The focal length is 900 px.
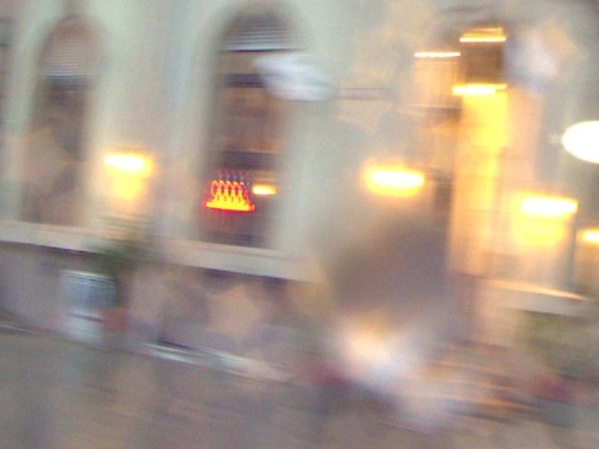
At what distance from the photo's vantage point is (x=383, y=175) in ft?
38.0

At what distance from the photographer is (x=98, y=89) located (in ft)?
49.5

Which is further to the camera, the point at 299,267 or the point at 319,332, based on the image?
the point at 299,267

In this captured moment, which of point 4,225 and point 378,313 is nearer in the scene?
point 378,313

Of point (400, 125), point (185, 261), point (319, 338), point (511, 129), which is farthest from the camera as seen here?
point (185, 261)

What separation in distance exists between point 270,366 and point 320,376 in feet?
8.27

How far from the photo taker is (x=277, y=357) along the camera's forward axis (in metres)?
12.3

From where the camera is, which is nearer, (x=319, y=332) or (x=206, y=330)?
(x=319, y=332)

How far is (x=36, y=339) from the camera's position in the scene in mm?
13796

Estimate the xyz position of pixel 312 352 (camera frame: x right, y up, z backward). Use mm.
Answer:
(156, -1387, -10003)

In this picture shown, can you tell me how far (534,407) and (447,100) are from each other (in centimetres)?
469

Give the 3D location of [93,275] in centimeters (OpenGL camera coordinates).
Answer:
(-319, -79, -1440)

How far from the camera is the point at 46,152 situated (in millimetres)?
15987

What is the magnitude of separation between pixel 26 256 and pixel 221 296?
4.50 metres

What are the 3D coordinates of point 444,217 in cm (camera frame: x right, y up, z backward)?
(234, 11, -1424)

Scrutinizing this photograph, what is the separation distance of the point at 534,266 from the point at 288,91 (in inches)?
158

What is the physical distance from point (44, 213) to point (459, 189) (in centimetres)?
767

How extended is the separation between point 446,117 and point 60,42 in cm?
682

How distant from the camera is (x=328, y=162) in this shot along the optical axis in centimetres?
1219

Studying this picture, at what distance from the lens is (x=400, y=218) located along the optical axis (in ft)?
38.1

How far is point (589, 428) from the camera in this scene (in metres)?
11.2

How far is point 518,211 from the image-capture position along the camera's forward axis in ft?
39.5

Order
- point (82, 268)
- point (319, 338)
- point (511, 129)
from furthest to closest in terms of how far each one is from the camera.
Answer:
point (82, 268) > point (511, 129) > point (319, 338)
